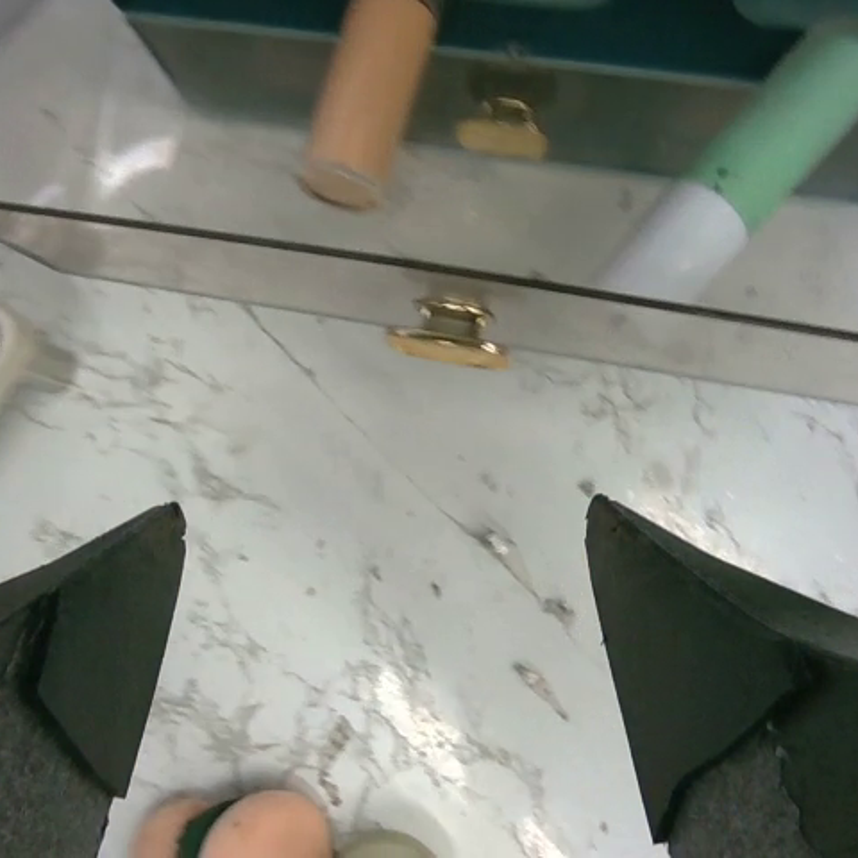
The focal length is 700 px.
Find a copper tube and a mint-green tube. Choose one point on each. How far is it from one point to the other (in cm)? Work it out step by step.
Copper tube: pixel (367, 90), depth ≈ 23.7 cm
Mint-green tube: pixel (783, 143), depth ≈ 21.9 cm
Difference across the image ≈ 13.4 cm
Depth difference = 23.7 - 21.9 = 1.8 cm
Distance = √(difference across the image² + depth difference²) = √(13.4² + 1.8²) = 13.5 cm
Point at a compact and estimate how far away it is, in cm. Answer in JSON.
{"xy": [247, 826], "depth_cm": 30.2}
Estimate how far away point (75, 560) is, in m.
0.110
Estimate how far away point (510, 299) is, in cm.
20.0
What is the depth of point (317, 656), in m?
0.332
